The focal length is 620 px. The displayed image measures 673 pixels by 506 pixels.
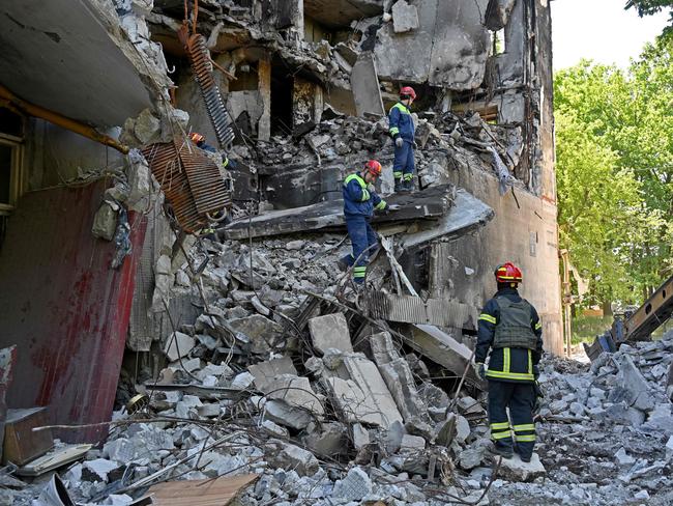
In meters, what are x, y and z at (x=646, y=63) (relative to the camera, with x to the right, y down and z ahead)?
(14.11, -8.60, 28.28)

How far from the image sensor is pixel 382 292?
601 centimetres

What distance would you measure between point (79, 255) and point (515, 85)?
1312 centimetres

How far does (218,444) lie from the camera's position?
12.6 ft

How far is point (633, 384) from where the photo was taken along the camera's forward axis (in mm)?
6270

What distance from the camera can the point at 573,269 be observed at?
22.5 m

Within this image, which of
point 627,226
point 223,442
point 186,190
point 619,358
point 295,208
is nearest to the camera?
point 223,442

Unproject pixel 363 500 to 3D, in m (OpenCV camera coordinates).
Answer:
(0.15, 1.36, 3.43)

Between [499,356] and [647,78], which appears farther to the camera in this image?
[647,78]

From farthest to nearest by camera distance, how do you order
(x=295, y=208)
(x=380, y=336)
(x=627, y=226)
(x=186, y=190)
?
(x=627, y=226) > (x=295, y=208) > (x=380, y=336) > (x=186, y=190)

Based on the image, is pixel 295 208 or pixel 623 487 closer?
pixel 623 487

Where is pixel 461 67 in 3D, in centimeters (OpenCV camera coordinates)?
(310, -459, 1542)

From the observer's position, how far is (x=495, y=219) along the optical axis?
1139cm

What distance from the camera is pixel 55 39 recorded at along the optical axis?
397cm

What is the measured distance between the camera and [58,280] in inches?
170

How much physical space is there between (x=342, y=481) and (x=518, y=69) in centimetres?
1379

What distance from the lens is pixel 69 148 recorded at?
4.80 m

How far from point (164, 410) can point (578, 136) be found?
21.0m

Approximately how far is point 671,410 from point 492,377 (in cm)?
214

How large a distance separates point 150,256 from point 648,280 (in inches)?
959

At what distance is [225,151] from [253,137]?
2071 millimetres

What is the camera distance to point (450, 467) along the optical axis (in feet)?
13.7
